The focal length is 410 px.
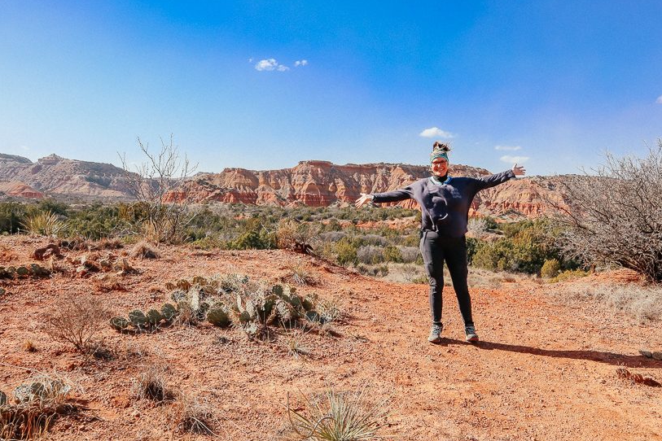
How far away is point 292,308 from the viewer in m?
4.90

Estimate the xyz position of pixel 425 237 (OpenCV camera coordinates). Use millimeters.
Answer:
(1055, 196, 4511)

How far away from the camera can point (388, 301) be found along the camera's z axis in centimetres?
649

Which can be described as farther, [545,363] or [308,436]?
[545,363]

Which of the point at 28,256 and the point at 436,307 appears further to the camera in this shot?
the point at 28,256

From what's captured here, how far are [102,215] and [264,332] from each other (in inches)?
806

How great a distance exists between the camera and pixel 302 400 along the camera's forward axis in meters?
3.17

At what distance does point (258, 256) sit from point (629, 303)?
6810mm

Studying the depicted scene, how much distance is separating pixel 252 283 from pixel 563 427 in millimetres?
4309

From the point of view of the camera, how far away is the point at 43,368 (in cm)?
348

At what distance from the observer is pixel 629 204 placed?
7156 millimetres

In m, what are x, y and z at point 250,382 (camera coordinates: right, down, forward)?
(-0.67, 1.36, 3.49)

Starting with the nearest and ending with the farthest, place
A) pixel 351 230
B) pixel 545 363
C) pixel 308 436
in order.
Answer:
pixel 308 436 < pixel 545 363 < pixel 351 230

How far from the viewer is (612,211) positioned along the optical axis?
7.52 metres

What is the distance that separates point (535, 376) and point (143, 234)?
9.25 metres

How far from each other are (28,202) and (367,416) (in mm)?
44291

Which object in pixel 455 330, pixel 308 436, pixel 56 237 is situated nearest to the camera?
pixel 308 436

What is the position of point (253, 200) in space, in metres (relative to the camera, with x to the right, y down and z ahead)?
(-12.75, -3.31, 68.98)

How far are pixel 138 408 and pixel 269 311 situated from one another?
2006 millimetres

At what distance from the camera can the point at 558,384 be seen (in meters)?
3.64

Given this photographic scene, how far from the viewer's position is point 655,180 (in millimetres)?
7034

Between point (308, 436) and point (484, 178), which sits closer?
point (308, 436)

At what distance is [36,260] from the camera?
7112mm
